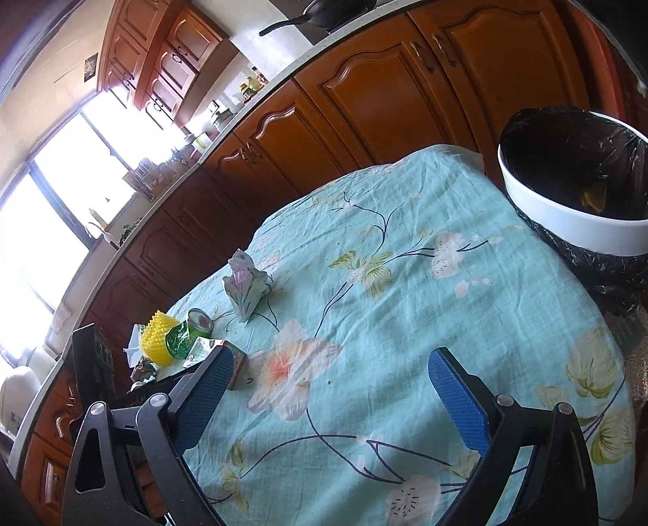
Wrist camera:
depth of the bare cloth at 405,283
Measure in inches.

around 7.5 inches

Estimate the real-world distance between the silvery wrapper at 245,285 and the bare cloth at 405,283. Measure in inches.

around 7.5 inches

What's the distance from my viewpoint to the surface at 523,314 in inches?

around 4.6 inches

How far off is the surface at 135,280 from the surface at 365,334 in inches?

around 54.2 inches

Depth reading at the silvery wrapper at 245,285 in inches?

around 11.4 inches

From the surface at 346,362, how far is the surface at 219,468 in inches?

around 6.6 inches

